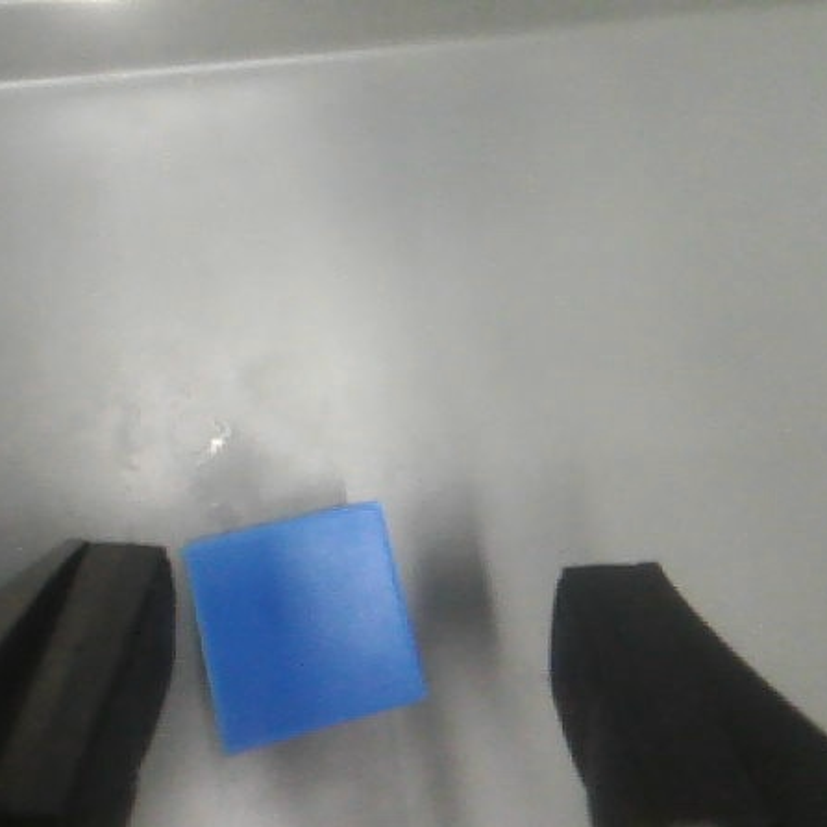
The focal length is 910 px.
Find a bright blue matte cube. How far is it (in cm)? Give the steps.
Position in the image: (300, 609)
Opposite edges: (278, 522), (326, 726)
Size in the image = sqrt((326 - 278)^2 + (726 - 522)^2) = 210 px
True size ≈ 3.5 cm
Distance = focal length * true size / size in the image = 910 * 3.5 / 210 = 15.2 cm
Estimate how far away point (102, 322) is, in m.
0.193
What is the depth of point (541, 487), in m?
0.197
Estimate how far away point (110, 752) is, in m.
0.087
